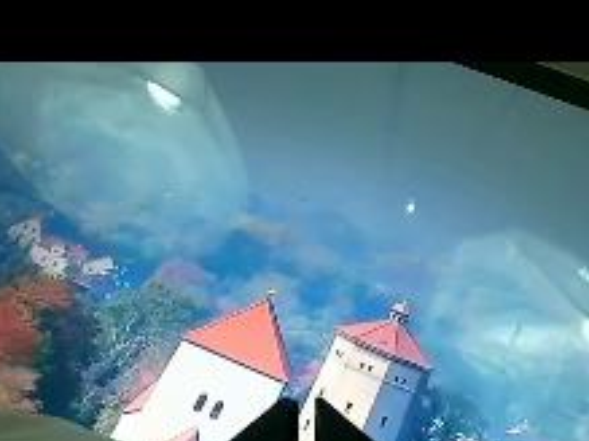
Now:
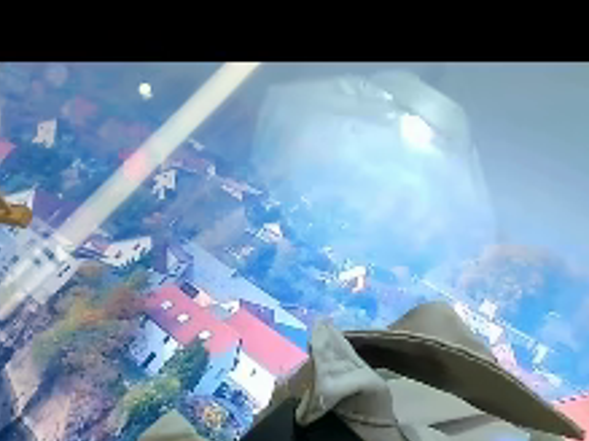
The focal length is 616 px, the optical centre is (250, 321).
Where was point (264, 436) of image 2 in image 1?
on the gripper
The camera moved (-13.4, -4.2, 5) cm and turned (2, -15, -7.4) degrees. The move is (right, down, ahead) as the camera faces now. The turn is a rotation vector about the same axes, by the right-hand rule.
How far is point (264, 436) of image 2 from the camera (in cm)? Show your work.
Same point in image 1: it moves with the camera, so can't triangulate
Estimated depth ~ 13.5 cm
